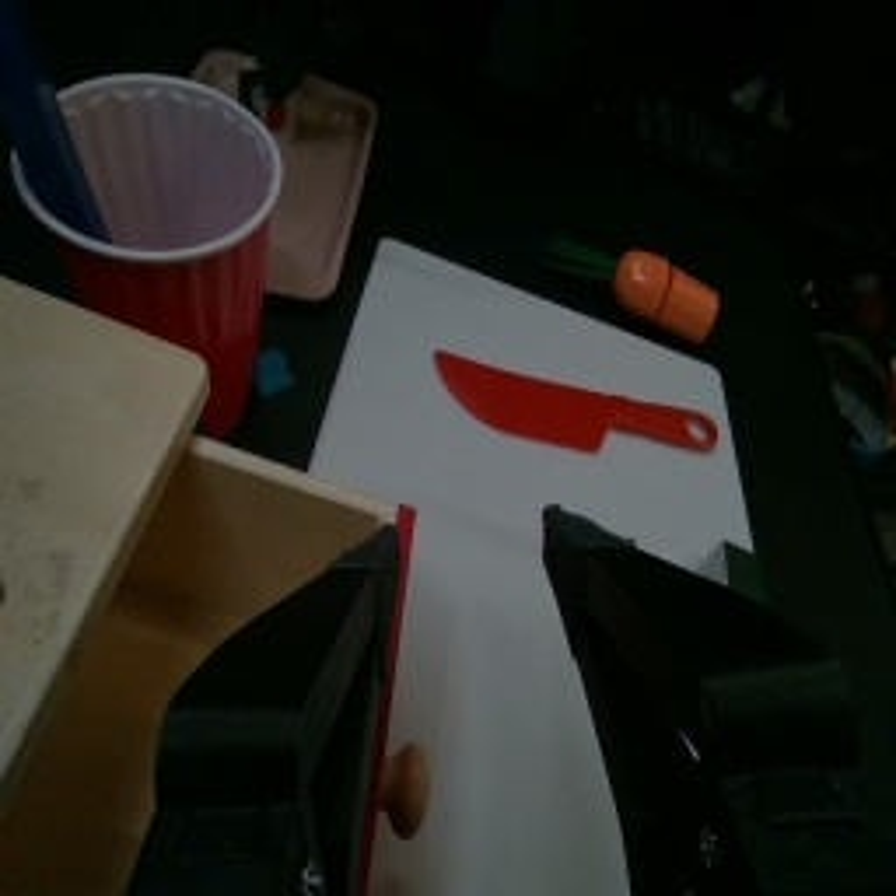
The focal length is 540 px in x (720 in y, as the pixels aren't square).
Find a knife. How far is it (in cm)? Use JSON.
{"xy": [512, 404], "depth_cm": 29.6}
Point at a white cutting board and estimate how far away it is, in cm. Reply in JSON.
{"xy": [491, 684], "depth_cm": 22.0}
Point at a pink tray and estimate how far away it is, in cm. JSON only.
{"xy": [323, 138], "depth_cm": 38.2}
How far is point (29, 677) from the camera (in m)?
0.106
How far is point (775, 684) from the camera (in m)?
0.071
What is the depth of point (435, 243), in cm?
35.5
